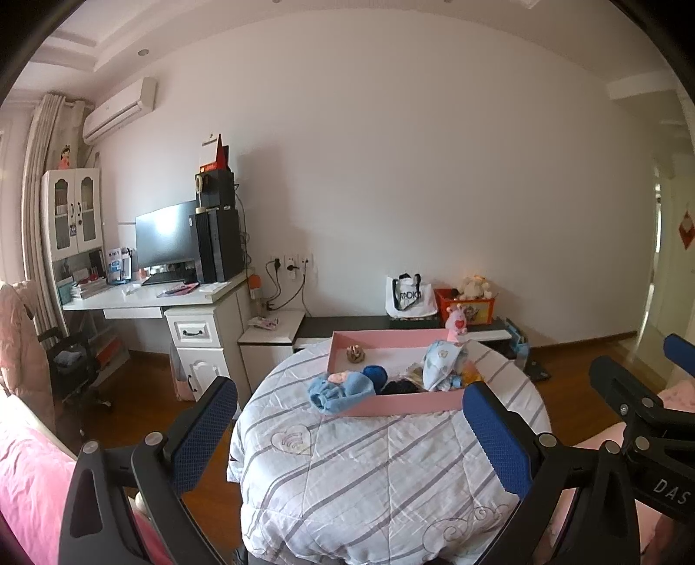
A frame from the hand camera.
Locate a pale blue printed cloth with one point. Answer NOT_FOUND if you can't see it.
Answer: (444, 363)
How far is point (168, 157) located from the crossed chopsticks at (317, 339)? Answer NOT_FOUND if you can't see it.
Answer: NOT_FOUND
Say how far point (490, 168) is from point (560, 229).
Answer: roughly 2.4 ft
